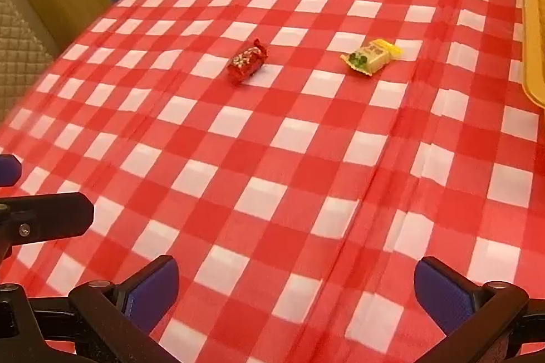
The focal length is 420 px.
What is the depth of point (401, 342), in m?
0.202
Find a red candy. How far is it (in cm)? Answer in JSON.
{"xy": [249, 59], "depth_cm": 34.9}
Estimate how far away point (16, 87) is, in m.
0.895
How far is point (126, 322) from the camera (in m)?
0.074
